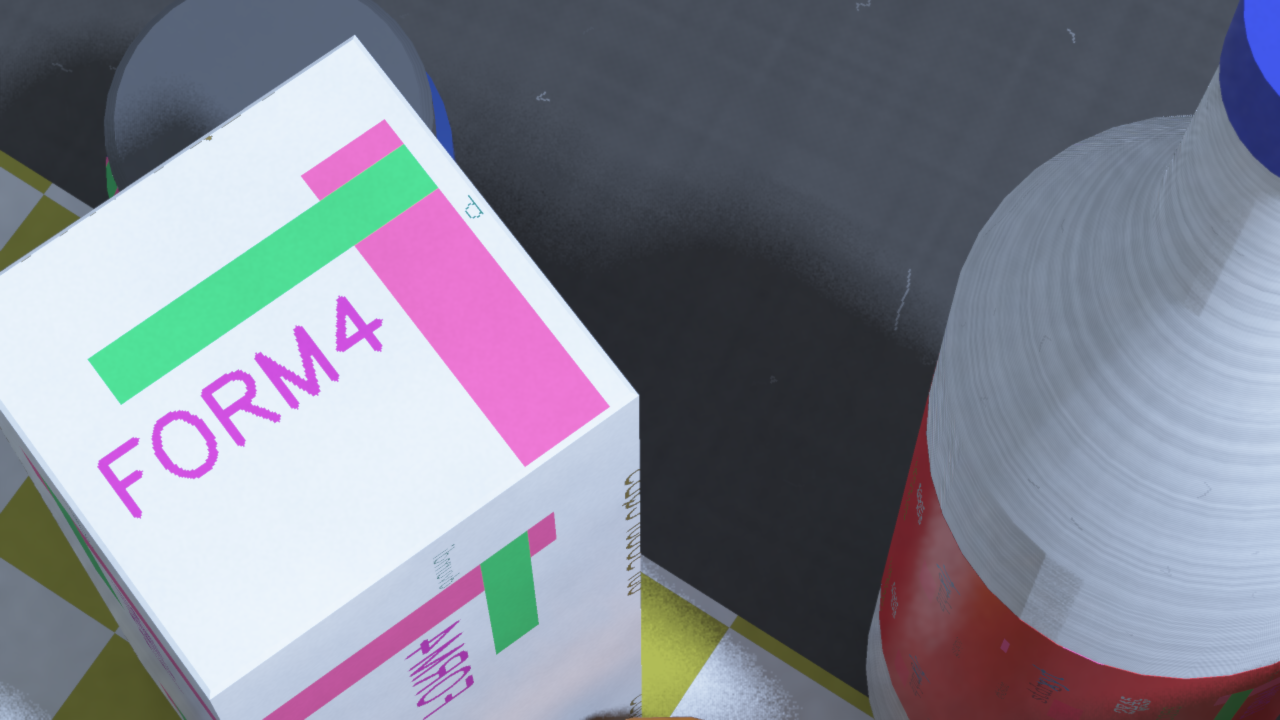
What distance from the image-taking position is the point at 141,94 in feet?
1.864

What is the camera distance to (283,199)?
0.467m

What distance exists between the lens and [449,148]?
586 mm

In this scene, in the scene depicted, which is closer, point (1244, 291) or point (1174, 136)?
point (1244, 291)

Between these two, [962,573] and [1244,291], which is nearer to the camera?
[1244,291]

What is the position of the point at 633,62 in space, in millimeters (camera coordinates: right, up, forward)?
(-1, 62, 693)

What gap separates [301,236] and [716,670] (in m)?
0.211

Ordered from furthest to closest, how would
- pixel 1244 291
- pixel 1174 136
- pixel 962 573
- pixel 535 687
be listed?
pixel 535 687, pixel 962 573, pixel 1174 136, pixel 1244 291

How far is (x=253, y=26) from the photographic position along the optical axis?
1.877 feet

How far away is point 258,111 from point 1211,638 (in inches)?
6.09

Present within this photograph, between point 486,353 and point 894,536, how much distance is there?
0.141m

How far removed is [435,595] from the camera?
0.475 metres

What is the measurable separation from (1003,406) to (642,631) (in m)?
0.204

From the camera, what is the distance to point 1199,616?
1.519ft

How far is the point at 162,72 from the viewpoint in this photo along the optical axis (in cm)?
56.9

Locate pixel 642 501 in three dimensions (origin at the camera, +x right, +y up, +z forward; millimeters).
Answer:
(1, -28, 662)

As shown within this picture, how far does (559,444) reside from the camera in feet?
1.493

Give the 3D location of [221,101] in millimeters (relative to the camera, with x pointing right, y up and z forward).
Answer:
(-71, 44, 568)

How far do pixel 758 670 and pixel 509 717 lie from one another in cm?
9.3

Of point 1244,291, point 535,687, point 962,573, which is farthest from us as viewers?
point 535,687

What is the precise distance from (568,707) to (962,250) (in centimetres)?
14.4

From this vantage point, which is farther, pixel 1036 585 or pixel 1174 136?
pixel 1036 585

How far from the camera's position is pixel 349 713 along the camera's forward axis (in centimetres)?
49.8
